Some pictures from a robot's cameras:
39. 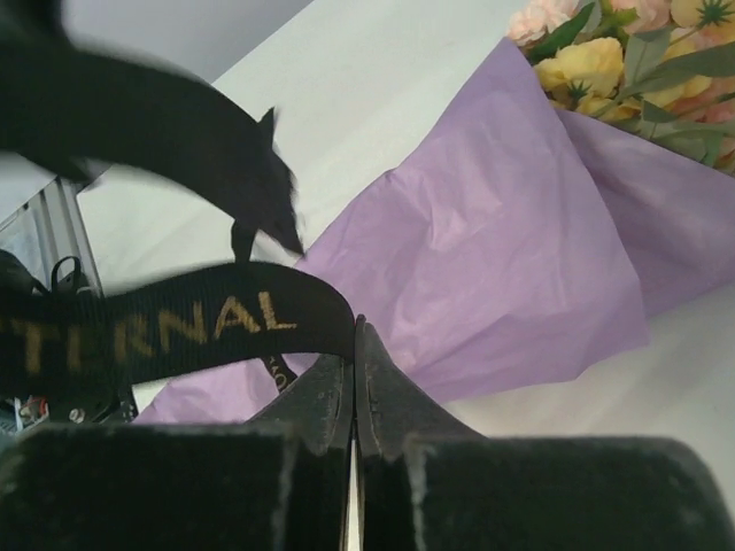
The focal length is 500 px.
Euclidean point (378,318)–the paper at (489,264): 85 mm
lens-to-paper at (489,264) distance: 318 mm
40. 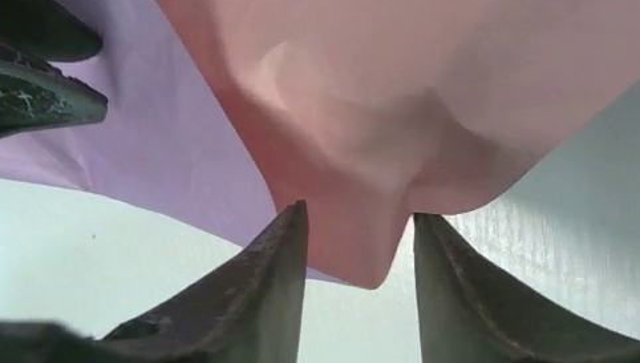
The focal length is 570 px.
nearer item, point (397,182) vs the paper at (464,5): The paper at (464,5)
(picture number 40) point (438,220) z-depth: 131 mm
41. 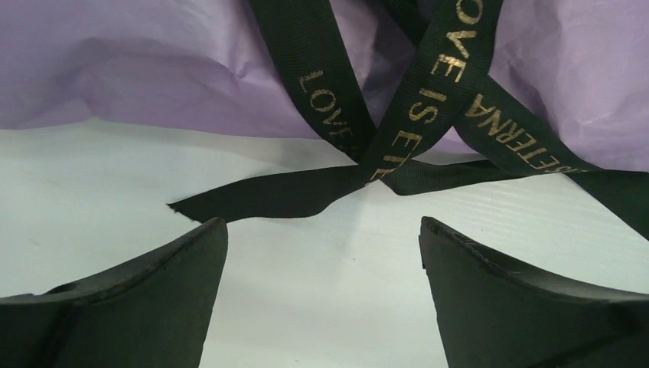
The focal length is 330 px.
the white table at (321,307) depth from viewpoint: 238 mm
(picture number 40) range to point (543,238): 152 mm
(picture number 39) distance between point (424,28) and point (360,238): 301 mm
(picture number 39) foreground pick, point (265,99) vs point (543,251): Point (543,251)
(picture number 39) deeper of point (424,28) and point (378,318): Point (424,28)
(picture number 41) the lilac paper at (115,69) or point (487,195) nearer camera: The lilac paper at (115,69)
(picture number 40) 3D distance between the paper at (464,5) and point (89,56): 151 mm
